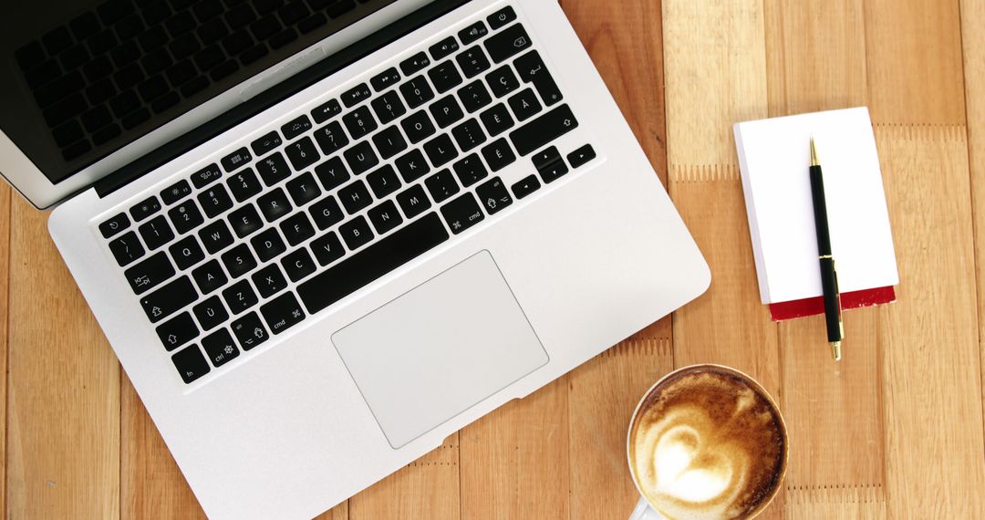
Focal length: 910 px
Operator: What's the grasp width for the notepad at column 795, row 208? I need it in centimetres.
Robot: 8.5
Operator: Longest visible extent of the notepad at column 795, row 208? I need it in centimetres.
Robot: 12.2
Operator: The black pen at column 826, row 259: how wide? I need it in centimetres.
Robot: 0.8
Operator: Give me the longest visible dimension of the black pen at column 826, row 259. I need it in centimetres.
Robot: 13.5
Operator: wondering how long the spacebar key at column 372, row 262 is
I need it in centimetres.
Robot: 9.2
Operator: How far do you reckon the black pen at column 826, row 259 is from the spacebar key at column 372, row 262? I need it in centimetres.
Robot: 27.2
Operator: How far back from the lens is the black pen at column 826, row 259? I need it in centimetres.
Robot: 55.2
